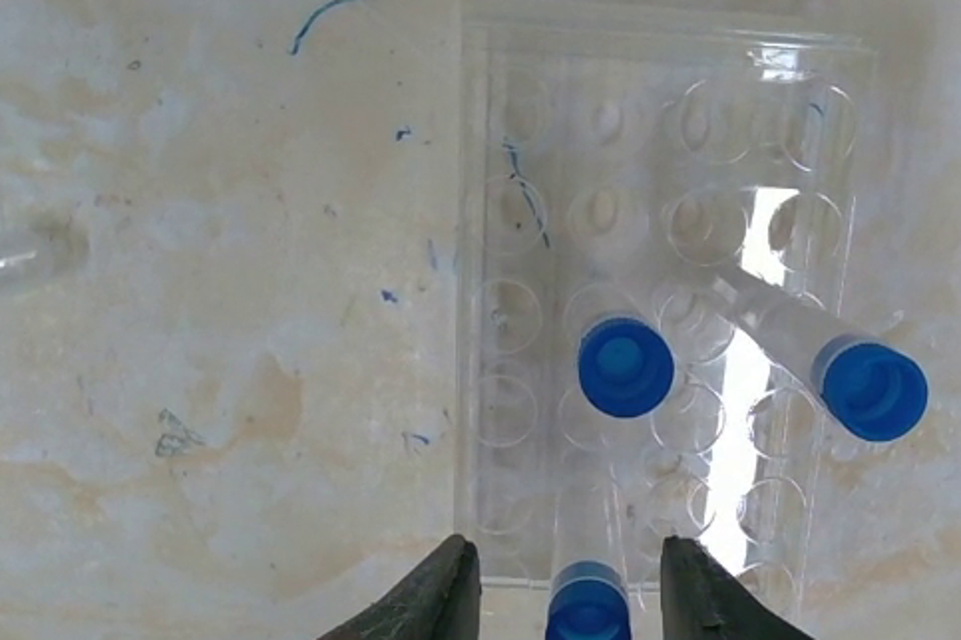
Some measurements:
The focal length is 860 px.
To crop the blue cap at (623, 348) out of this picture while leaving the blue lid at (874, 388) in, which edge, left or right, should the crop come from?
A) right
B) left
B
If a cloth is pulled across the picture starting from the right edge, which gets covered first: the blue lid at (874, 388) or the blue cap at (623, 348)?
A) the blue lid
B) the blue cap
A
